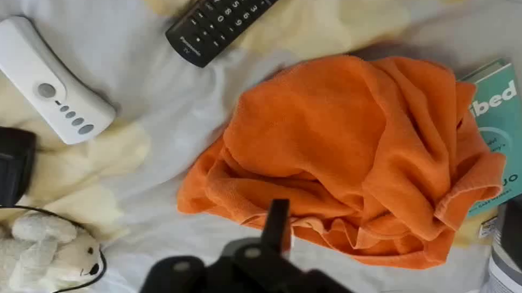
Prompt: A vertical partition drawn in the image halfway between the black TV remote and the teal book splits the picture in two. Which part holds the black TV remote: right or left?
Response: left

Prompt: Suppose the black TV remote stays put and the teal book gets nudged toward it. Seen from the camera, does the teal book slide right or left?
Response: left

